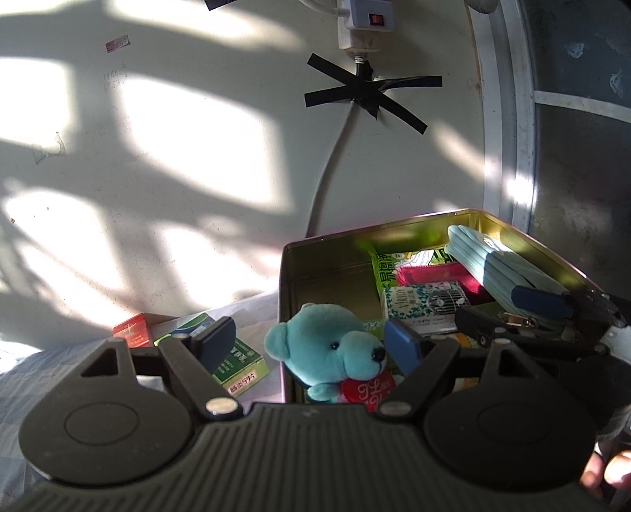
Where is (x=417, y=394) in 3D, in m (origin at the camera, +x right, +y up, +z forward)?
(0.028, -0.035, 0.064)

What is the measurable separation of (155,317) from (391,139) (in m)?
0.441

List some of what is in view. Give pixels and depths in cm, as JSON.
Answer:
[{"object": "gold tin", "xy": [413, 222], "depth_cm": 40.5}, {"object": "teal bear", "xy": [331, 351], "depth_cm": 19.1}, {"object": "green box", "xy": [237, 368], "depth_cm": 25.6}]

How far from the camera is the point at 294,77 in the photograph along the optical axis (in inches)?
12.70

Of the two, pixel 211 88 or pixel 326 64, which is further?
pixel 326 64

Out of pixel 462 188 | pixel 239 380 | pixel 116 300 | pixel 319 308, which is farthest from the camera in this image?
pixel 462 188

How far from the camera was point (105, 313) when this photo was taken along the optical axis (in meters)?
0.366

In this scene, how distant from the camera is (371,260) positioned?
0.429 m

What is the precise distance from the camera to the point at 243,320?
0.373m

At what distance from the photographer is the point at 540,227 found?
1.416 feet

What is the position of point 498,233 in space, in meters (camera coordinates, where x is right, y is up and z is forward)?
(0.271, 0.028, 0.357)

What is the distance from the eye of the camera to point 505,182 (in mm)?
451

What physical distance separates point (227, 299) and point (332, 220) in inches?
7.55

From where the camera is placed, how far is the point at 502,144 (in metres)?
0.415

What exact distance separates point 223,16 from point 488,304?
0.433 m

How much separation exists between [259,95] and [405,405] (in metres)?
0.357

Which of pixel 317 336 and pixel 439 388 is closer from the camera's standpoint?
pixel 439 388

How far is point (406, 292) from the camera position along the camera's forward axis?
25.8cm
